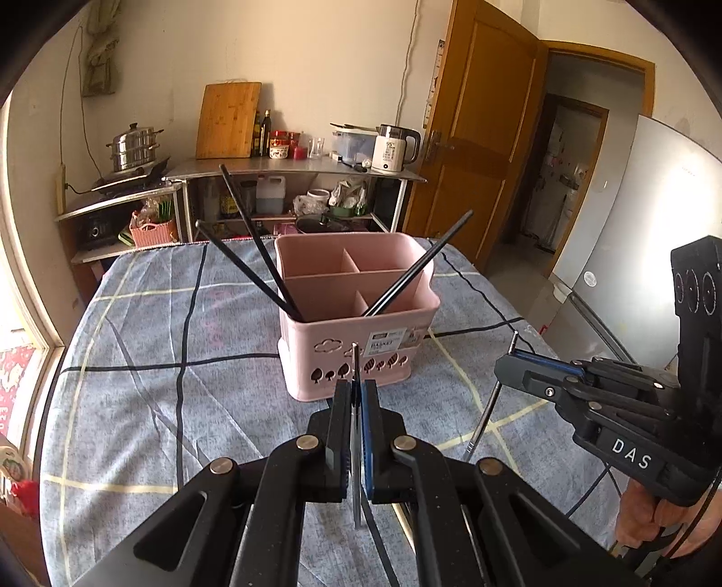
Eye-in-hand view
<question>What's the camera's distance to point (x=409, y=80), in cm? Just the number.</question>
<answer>119.9</answer>
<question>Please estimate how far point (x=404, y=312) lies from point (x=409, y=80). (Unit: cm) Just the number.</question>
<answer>172.9</answer>
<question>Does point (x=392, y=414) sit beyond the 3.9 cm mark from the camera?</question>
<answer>yes</answer>
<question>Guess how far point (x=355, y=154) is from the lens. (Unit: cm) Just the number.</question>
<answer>126.5</answer>
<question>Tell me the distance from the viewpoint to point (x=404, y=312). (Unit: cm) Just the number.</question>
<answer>24.4</answer>
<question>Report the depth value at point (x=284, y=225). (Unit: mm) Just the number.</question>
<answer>1431</answer>
